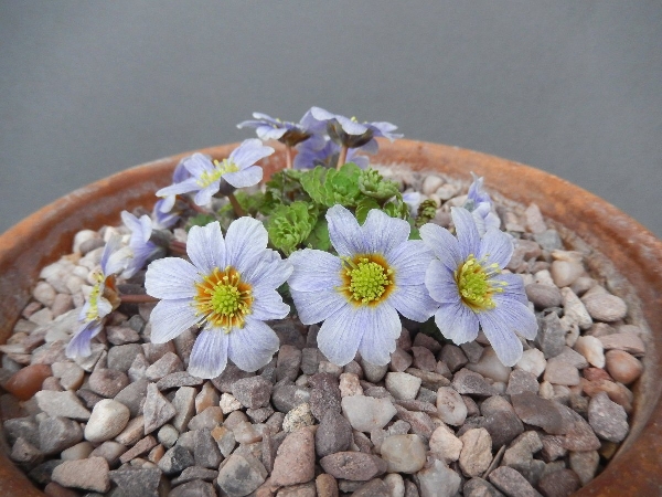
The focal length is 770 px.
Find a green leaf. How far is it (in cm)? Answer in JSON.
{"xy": [290, 225], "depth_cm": 16.6}
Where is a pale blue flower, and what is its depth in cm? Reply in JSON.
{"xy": [362, 286], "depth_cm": 15.3}
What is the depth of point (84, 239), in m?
0.213
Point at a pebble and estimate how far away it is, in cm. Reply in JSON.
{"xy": [353, 465], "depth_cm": 14.4}
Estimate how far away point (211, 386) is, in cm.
16.2
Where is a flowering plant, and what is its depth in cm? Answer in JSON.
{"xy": [309, 256], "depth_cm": 15.2}
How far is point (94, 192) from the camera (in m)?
0.220
